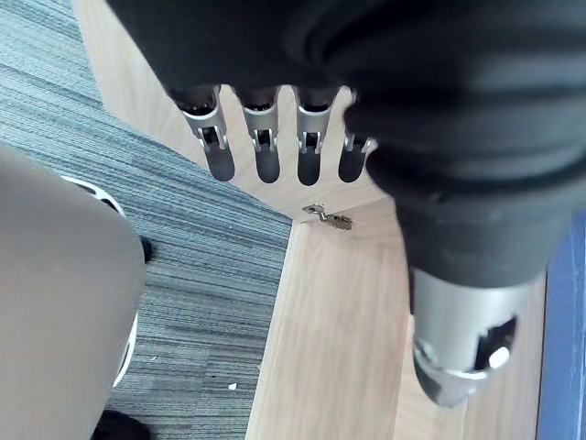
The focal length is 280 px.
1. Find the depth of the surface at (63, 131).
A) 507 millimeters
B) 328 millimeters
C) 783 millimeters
A)
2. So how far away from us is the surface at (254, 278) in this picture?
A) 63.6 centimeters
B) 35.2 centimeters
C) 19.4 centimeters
A)
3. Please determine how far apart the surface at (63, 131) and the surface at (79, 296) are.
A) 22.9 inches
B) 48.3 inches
A)
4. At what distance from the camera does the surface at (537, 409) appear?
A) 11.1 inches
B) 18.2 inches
A)
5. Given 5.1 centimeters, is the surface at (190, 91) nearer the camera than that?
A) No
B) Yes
A)
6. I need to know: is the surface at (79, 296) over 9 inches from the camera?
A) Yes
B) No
B)
